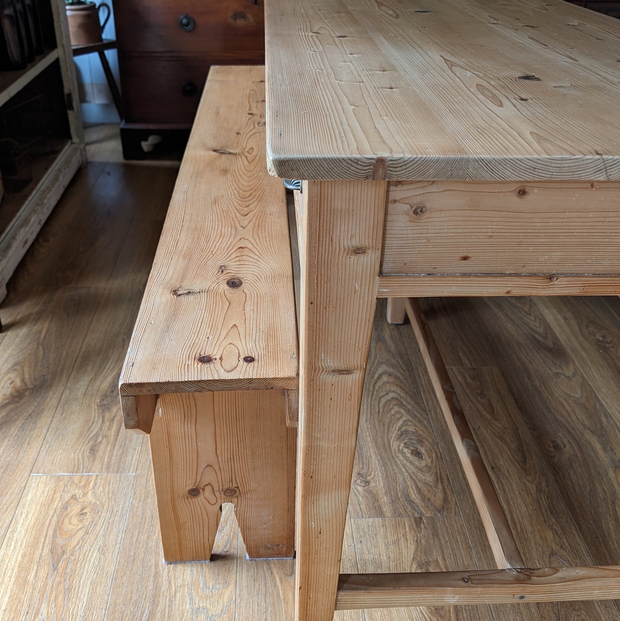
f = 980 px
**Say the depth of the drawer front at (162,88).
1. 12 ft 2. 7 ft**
1

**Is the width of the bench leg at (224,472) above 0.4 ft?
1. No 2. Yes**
2

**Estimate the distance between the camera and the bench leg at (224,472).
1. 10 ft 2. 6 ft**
2

